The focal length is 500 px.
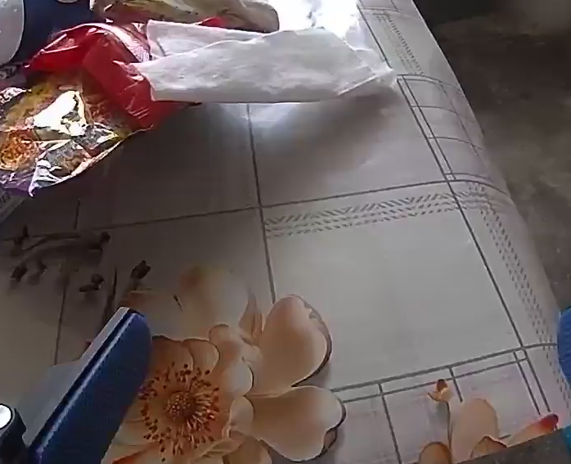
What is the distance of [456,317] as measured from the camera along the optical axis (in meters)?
0.20

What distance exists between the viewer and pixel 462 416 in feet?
0.58

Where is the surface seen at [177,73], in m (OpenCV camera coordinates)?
(-0.053, -0.073, 0.227)

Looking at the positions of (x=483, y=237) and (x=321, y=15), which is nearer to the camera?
(x=483, y=237)

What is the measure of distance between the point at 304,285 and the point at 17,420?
6.21 inches

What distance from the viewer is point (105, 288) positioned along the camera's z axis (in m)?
0.22

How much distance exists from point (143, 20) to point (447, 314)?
23.2cm

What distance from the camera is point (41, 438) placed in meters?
0.07

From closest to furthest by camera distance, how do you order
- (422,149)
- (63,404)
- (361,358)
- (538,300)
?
(63,404)
(361,358)
(538,300)
(422,149)

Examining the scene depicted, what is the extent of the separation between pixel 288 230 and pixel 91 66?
128 mm

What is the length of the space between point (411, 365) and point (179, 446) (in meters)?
0.10

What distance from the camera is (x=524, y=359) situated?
7.48 inches

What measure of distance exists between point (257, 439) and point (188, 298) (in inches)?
2.76

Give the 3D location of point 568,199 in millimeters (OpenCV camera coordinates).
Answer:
(541, -53, 861)

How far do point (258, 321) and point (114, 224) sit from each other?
94 millimetres

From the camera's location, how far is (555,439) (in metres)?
0.59

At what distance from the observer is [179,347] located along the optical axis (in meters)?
0.20

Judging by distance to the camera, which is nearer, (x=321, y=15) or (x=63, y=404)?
(x=63, y=404)

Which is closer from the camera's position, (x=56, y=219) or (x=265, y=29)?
(x=56, y=219)

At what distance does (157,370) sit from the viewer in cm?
19.5

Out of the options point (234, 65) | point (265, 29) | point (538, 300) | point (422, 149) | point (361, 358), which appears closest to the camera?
point (361, 358)

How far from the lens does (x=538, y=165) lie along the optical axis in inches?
36.17

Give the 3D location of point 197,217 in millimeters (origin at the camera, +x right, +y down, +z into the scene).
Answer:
(-44, -7, 249)
